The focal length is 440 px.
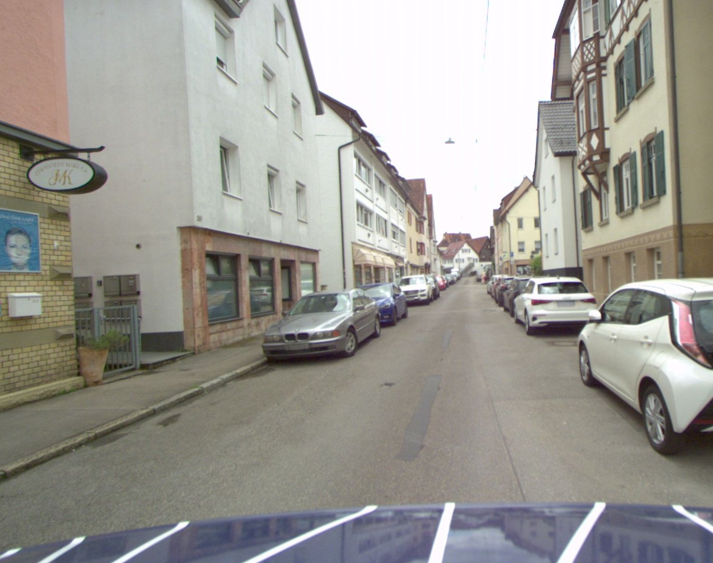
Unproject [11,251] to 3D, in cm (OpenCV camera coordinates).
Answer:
(-459, -41, 735)

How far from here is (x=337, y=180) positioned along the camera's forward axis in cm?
2437

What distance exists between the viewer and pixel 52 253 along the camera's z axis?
795cm

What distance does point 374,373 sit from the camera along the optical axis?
827 cm

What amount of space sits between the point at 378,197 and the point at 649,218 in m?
20.9

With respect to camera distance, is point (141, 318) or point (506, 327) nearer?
point (141, 318)

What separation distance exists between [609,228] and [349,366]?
11158 mm

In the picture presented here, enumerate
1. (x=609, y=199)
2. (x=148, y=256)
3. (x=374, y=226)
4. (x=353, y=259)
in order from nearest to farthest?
(x=148, y=256)
(x=609, y=199)
(x=353, y=259)
(x=374, y=226)

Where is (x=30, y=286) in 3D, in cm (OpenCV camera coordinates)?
(-450, 8, 759)

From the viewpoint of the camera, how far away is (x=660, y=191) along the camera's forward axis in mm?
10147

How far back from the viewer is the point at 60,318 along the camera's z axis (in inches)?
315

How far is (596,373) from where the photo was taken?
489cm

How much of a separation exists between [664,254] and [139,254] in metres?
12.7

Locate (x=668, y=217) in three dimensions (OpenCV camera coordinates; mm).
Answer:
(7931, -1637, 9869)

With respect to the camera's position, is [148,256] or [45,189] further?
[148,256]

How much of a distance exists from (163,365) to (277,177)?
7637 millimetres

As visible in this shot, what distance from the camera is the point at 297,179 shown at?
17208 millimetres

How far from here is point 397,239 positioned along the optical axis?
36426mm

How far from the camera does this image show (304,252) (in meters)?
17.7

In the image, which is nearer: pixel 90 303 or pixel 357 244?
pixel 90 303

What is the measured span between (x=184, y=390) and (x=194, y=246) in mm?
4100

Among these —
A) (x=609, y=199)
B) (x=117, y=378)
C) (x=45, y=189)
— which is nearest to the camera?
(x=45, y=189)

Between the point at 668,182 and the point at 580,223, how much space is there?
471 inches
